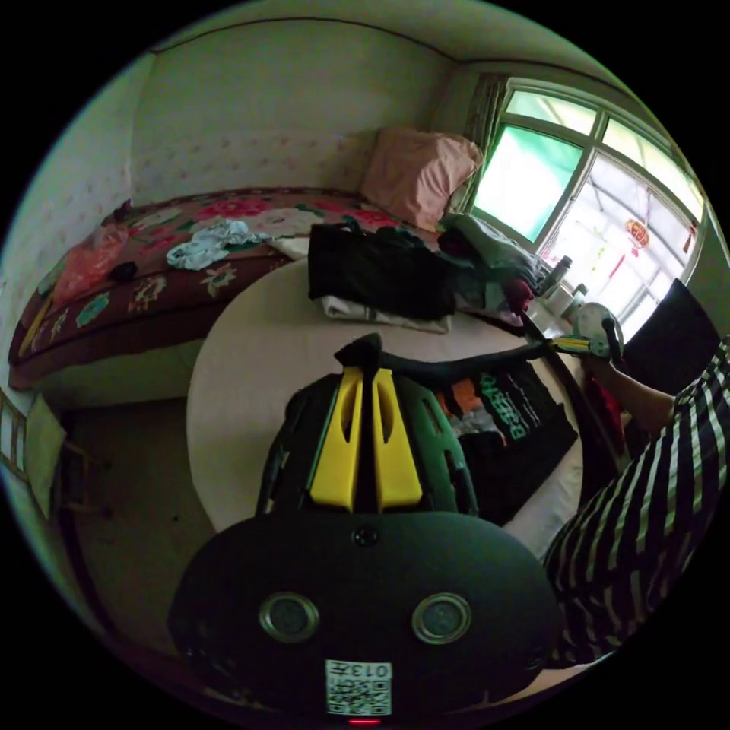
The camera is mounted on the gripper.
Checking the spot at pixel 217,366 against the spot at pixel 483,385, the one with less depth is the spot at pixel 217,366.
The camera sees the spot at pixel 239,196 at a depth of 142.0 cm.
The camera sees the spot at pixel 465,330 at a depth of 66.3 cm.
Ranking the spot at pixel 240,461 and the spot at pixel 426,210 by depth, the farther comes out as the spot at pixel 426,210.
The distance between the camera and the spot at pixel 201,439 comes out to 28.3 cm.
